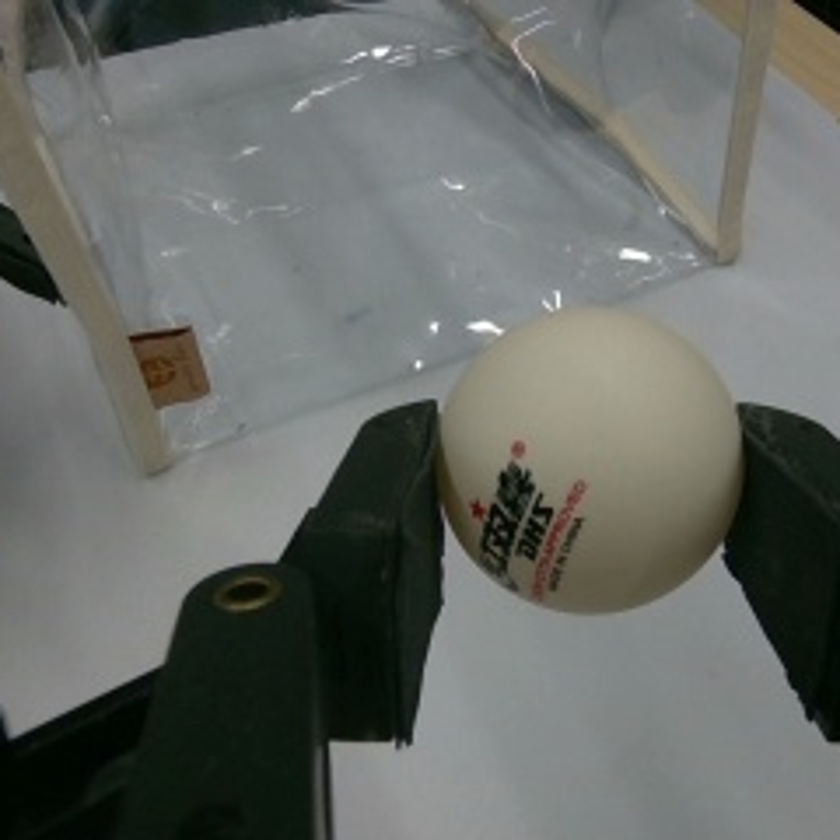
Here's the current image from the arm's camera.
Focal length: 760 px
Between the small tan label @ <162, 365> and the white ping-pong ball @ <589, 460>, which is nearer the lens?
=> the white ping-pong ball
